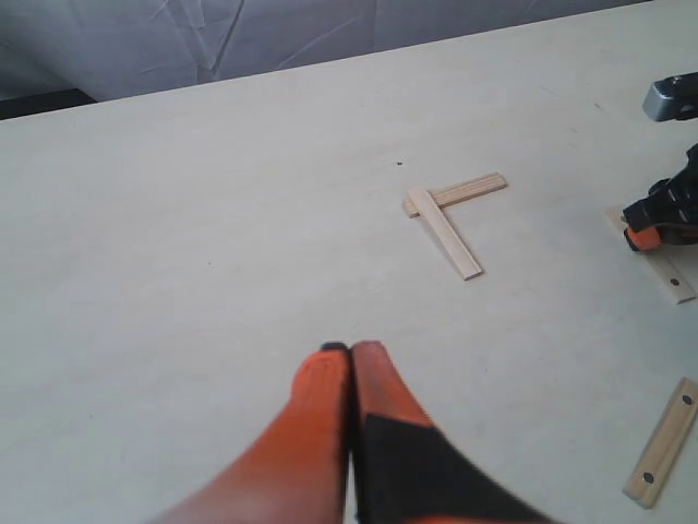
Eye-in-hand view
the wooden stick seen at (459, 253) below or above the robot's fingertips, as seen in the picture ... above
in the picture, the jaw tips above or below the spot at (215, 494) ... above
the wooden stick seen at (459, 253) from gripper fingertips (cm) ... 39
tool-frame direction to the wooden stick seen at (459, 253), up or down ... down
